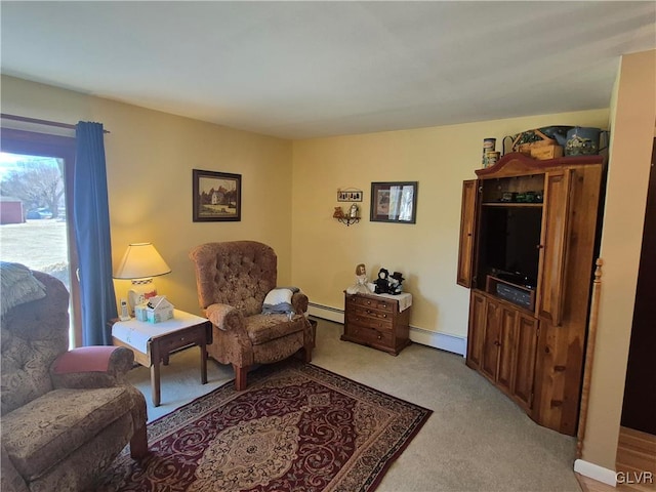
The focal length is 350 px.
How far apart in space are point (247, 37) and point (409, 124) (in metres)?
2.33

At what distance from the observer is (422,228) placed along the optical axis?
4.01m

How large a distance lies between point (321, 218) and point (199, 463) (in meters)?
3.25

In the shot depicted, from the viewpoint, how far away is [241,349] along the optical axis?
117 inches

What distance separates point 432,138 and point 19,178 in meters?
3.71

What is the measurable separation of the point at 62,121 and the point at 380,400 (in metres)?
3.40

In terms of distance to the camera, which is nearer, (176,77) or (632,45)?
(632,45)

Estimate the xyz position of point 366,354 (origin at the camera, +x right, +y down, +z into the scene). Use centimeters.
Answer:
(41, 116, 379)

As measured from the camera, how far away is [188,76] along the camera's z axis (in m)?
2.44

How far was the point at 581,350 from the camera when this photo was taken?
244 cm

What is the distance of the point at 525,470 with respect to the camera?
7.10ft

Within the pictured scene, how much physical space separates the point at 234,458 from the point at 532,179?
10.4 feet

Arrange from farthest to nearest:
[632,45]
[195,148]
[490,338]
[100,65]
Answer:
[195,148], [490,338], [100,65], [632,45]

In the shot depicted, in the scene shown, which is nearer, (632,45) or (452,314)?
(632,45)

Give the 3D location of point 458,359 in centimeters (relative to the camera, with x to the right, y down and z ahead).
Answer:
(138, 120, 375)

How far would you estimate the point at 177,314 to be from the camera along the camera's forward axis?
10.5 feet

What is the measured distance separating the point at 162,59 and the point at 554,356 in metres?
3.26

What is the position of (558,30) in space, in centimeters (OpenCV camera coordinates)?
(112, -105, 172)

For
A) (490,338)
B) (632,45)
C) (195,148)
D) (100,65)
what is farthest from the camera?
(195,148)

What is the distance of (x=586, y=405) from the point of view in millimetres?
2131

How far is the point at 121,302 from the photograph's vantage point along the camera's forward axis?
120 inches

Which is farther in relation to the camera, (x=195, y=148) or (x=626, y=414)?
(x=195, y=148)

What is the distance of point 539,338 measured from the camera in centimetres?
261
